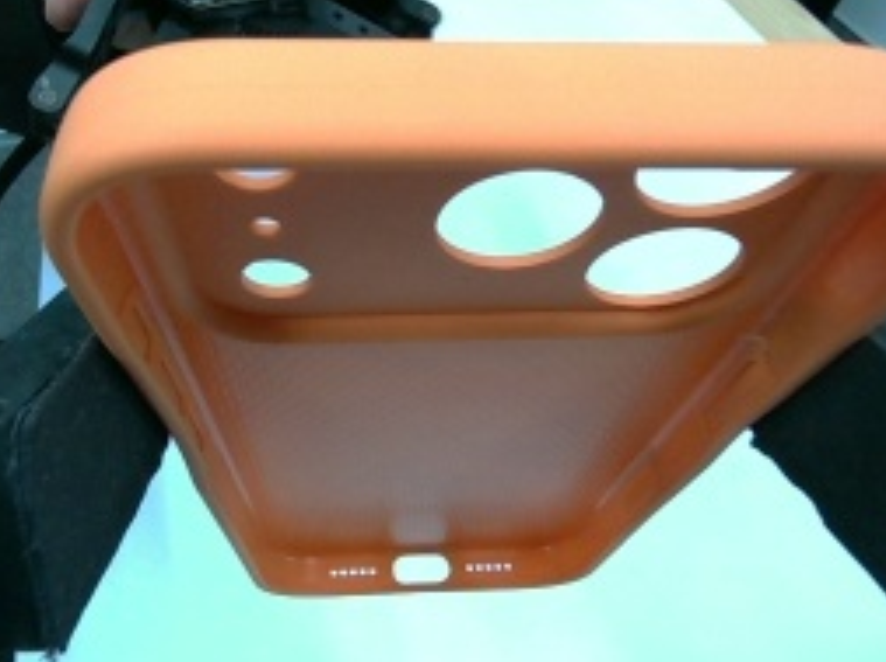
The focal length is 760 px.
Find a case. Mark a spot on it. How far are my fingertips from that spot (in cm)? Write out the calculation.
Where the fingertips would meet: pixel (454, 299), depth ≈ 11.2 cm
Case: pixel (495, 345), depth ≈ 8.1 cm
Ahead = object depth - fingertip depth = 8.1 - 11.2 = -3.1 cm
Right of the fingertips ≈ 0.2 cm
Down from the fingertips ≈ 0.3 cm
Distance = √(ahead² + right² + down²) = √((-3.1)² + 0.2² + 0.3²) = 3.1 cm
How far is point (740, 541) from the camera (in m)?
0.300
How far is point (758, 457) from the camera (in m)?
0.327
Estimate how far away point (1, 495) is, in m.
0.064
